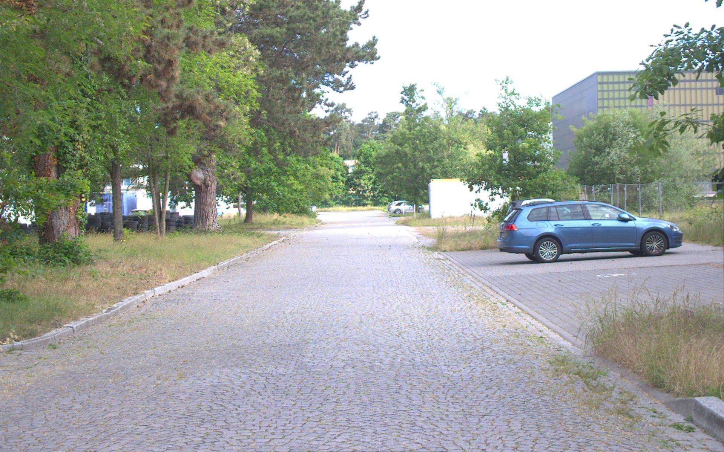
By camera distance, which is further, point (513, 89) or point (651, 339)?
point (513, 89)

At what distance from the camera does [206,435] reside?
8.39 metres

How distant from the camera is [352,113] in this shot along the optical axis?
6043cm

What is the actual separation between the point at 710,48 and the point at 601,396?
3.54 m

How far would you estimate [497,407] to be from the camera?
376 inches

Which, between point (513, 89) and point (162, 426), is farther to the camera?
point (513, 89)

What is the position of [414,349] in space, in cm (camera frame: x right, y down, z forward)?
(56, 130, 1317)

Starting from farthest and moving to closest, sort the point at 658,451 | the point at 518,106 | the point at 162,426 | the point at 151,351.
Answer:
the point at 518,106 > the point at 151,351 > the point at 162,426 > the point at 658,451

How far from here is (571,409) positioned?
31.1ft

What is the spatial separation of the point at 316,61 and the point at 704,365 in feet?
125

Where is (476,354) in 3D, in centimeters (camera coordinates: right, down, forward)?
(116, 131, 1284)

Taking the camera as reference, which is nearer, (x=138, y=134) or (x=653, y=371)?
(x=653, y=371)

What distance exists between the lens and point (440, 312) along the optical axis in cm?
1774

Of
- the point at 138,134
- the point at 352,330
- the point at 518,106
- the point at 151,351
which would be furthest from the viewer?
the point at 518,106

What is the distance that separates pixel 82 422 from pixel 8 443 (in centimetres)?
74

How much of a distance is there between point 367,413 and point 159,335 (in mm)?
6837

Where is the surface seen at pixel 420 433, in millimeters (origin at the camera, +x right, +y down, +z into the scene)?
(392, 1359, 8322)

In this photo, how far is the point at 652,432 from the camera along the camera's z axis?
28.3 ft

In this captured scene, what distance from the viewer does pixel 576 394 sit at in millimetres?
10000

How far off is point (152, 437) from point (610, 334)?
580cm

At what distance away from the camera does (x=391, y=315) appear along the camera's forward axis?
17.2 metres

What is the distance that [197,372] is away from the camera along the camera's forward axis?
11552 mm

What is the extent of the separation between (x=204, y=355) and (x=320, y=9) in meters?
34.6
